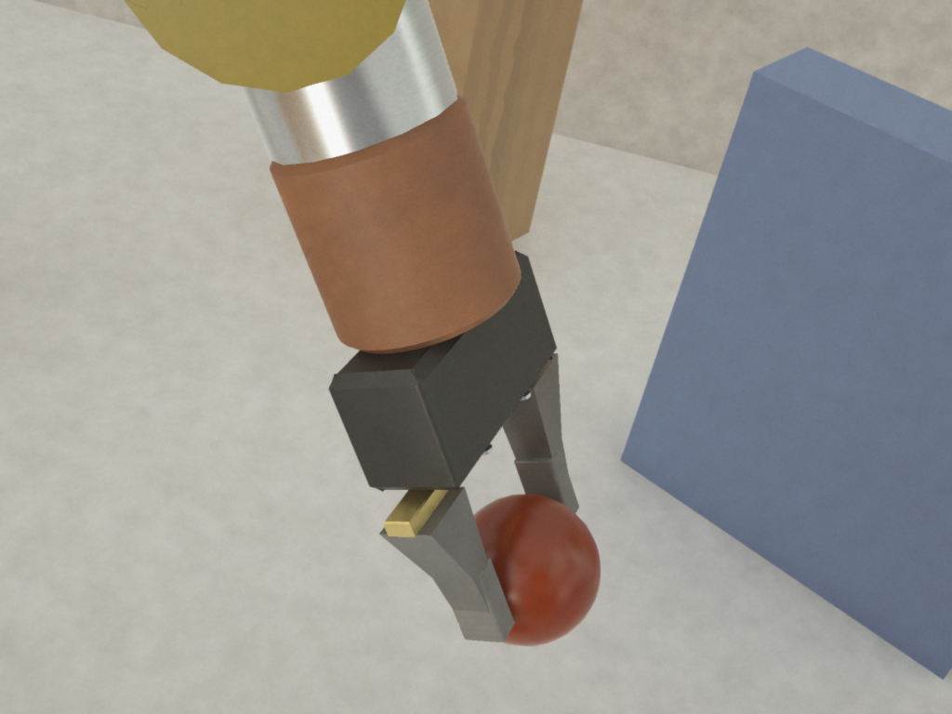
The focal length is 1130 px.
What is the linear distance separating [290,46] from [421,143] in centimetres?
4.7

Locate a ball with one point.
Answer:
(540,564)

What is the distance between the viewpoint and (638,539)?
7.460 feet

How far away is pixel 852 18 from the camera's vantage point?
3.210 m

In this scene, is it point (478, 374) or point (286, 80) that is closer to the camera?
point (286, 80)

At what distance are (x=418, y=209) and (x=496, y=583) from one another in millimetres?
137

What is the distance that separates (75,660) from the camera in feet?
6.057

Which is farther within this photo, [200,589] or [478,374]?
[200,589]

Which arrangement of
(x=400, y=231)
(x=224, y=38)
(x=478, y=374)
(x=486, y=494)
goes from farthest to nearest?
(x=486, y=494)
(x=478, y=374)
(x=400, y=231)
(x=224, y=38)

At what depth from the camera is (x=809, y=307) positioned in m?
1.994

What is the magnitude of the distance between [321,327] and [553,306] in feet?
1.982

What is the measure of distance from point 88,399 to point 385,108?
214.6 centimetres

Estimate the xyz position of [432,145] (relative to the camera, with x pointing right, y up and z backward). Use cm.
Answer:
(-1.3, 6.2, -33.2)

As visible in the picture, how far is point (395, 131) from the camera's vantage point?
32.7 centimetres

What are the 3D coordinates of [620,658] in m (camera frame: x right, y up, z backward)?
(0.260, -0.543, -2.035)

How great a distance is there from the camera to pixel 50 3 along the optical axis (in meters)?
3.718

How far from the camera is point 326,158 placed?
329 mm

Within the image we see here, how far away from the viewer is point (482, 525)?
0.415m
